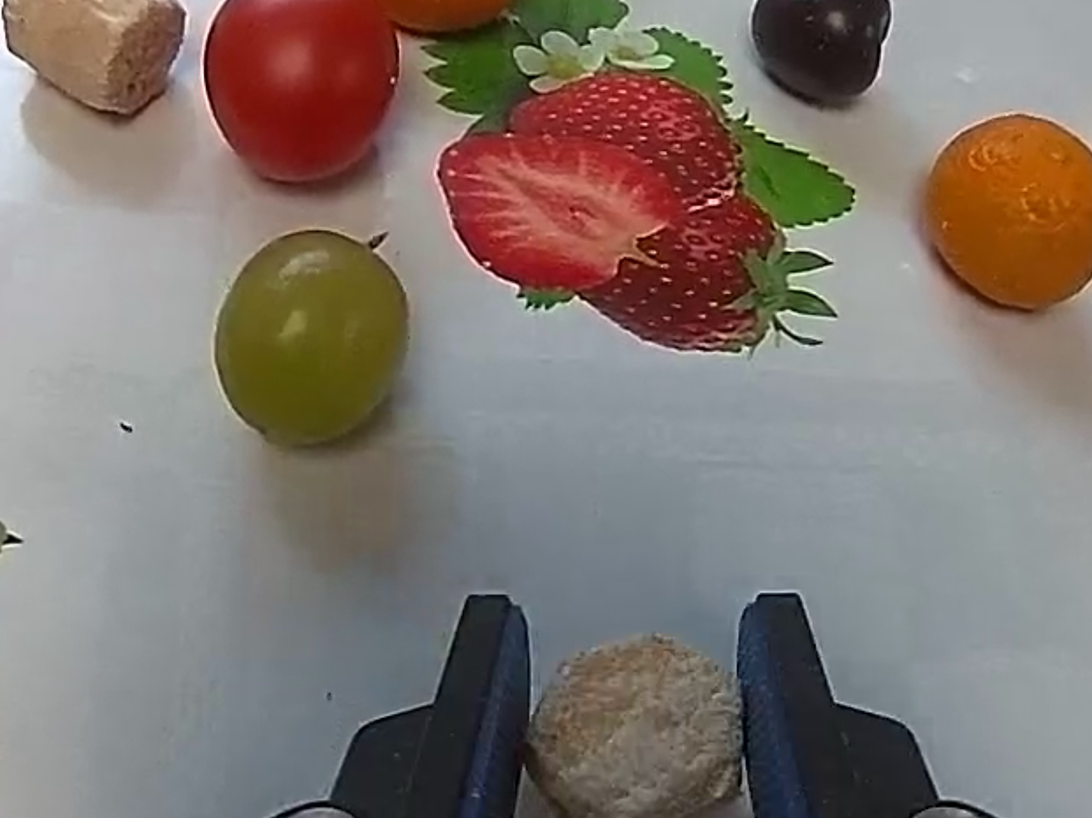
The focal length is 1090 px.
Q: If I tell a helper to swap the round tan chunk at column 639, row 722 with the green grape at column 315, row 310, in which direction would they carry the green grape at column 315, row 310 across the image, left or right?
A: right
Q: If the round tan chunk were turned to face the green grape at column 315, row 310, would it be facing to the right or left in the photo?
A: left
